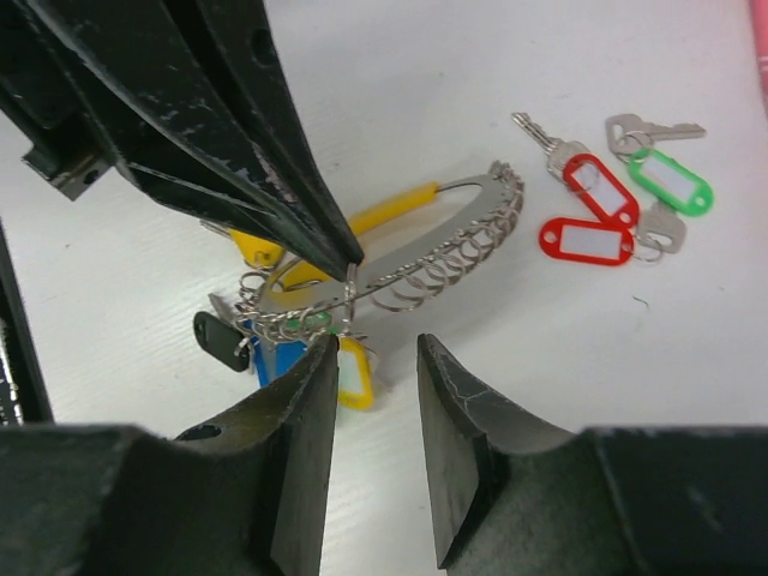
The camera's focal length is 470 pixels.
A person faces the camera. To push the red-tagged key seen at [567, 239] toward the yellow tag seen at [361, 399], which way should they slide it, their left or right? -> right
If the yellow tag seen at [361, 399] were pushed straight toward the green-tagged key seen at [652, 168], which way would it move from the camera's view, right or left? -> right
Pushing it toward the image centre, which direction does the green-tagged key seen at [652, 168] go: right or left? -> left
